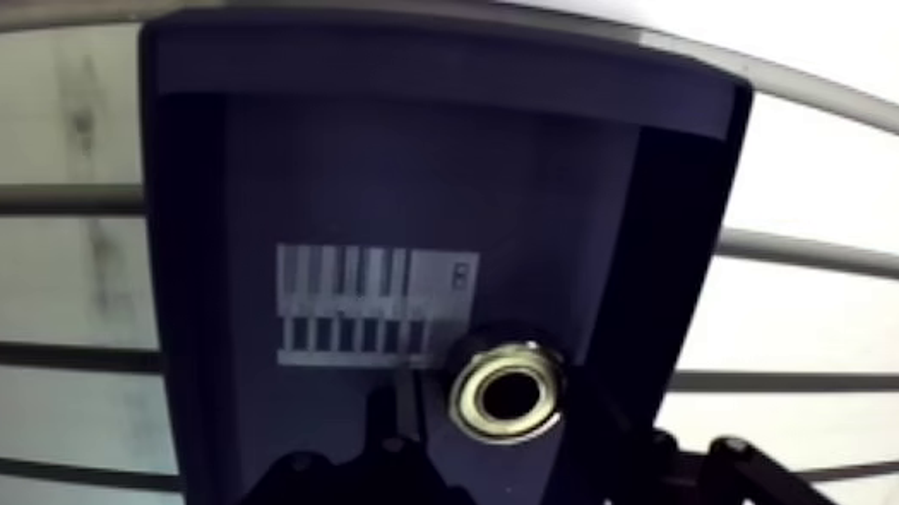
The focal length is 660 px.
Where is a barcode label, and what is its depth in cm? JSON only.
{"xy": [375, 307], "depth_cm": 16.9}
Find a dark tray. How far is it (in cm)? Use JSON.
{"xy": [346, 173], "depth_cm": 15.0}
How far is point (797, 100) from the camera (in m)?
0.15
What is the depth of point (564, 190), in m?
0.15
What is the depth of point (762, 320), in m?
0.19
